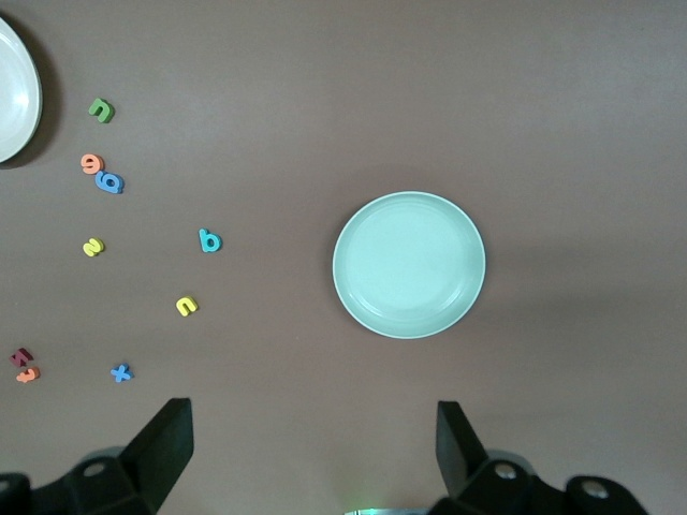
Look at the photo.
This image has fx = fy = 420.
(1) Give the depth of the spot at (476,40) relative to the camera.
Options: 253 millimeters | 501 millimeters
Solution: 501 millimeters
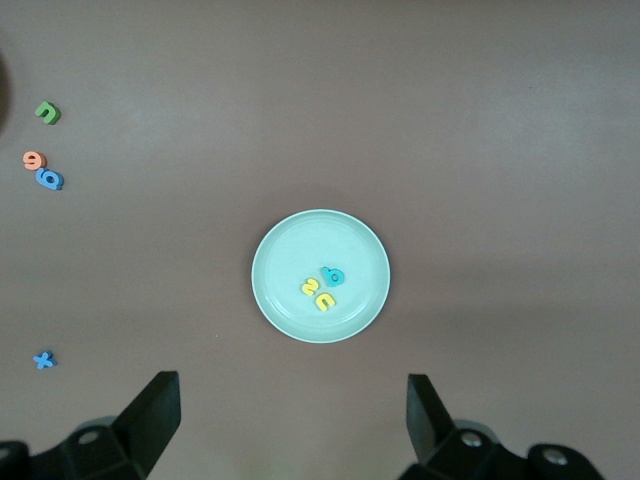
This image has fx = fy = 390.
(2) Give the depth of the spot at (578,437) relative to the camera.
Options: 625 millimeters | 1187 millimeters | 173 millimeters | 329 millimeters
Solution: 625 millimeters
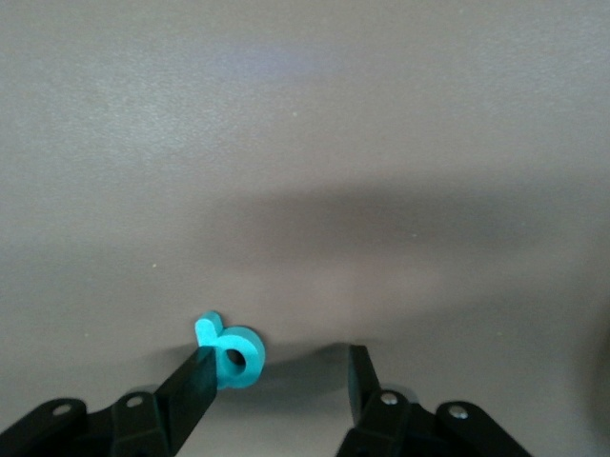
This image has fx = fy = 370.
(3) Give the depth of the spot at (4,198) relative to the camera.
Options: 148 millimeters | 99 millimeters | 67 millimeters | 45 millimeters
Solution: 148 millimeters
